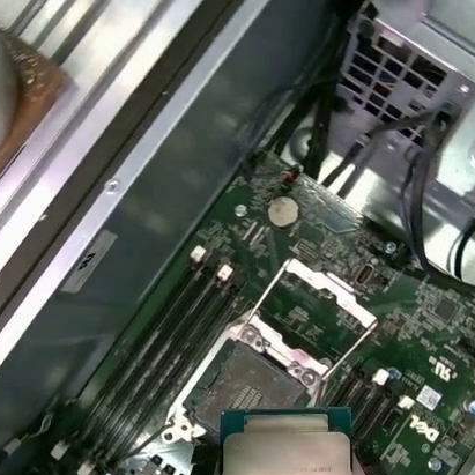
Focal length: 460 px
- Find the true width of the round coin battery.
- 2.0cm
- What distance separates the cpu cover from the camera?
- 29.8cm
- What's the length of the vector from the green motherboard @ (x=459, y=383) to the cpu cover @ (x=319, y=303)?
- 10.3cm
